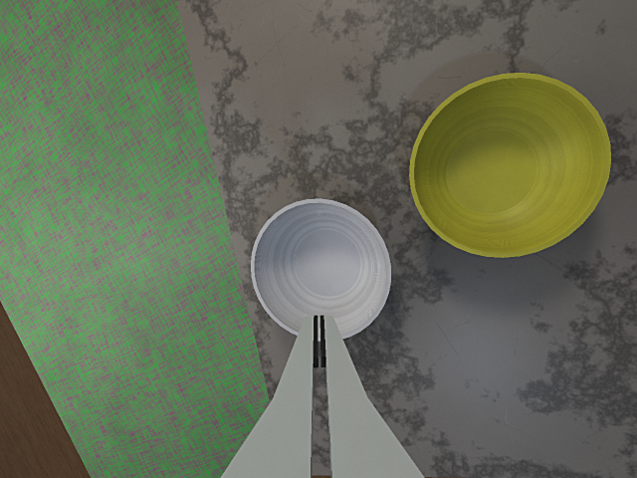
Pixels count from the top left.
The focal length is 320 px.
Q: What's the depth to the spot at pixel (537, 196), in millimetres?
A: 228
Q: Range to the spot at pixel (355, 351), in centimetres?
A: 28.4
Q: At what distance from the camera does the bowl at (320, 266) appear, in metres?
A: 0.279
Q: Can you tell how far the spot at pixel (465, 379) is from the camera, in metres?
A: 0.264
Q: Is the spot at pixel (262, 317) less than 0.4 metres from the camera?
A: Yes.
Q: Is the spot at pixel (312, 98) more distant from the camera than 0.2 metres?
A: Yes.
